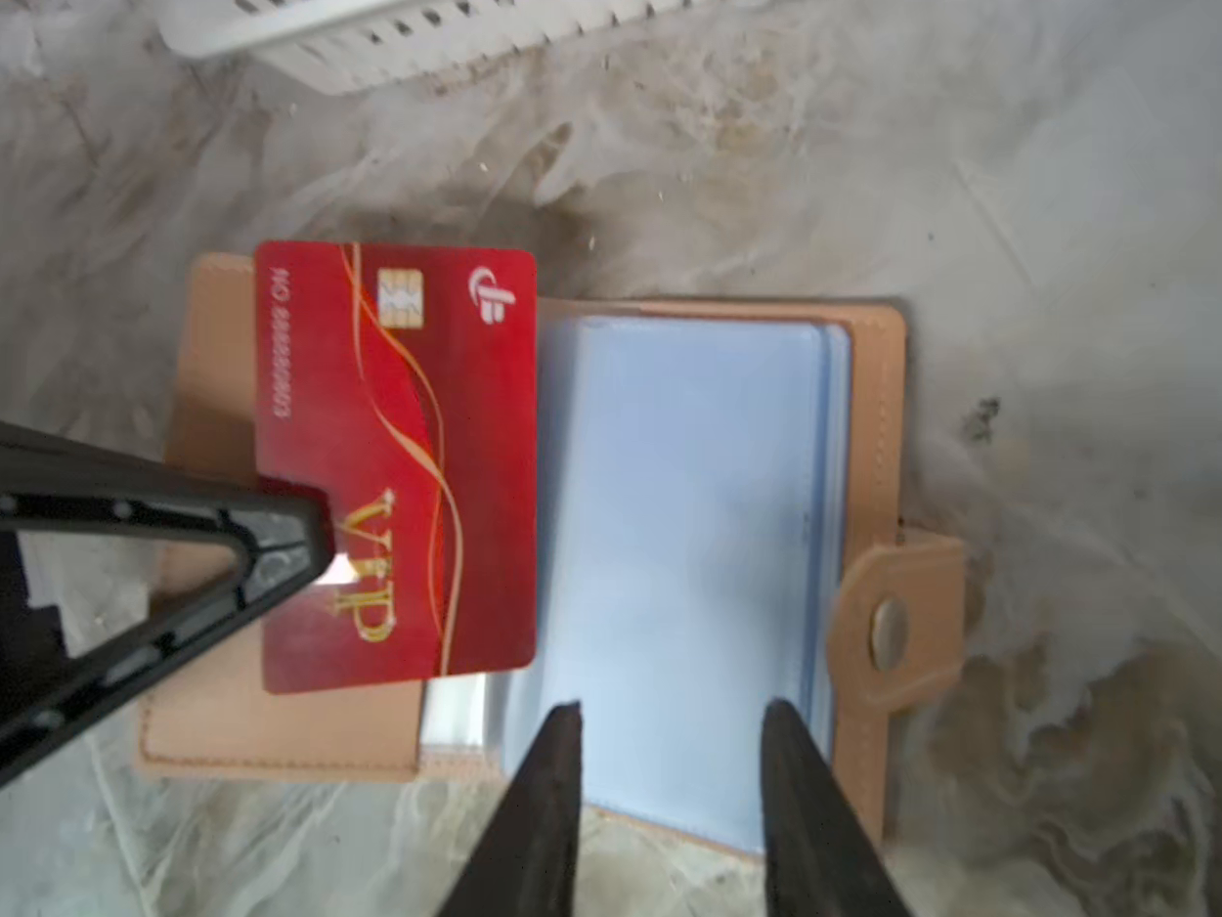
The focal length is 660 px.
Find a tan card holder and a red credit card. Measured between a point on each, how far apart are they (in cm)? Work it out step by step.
Tan card holder: pixel (219, 729), depth ≈ 14.5 cm
Red credit card: pixel (395, 334), depth ≈ 13.1 cm
Offset across the image ≈ 9.2 cm
Depth offset = 14.5 - 13.1 = 1.4 cm
Total distance = sqrt(offset across the image^2 + depth offset^2) = sqrt(9.2^2 + 1.4^2) = 9.3 cm
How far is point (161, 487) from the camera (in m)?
0.12
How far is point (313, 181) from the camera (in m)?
0.20
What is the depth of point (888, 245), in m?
0.14
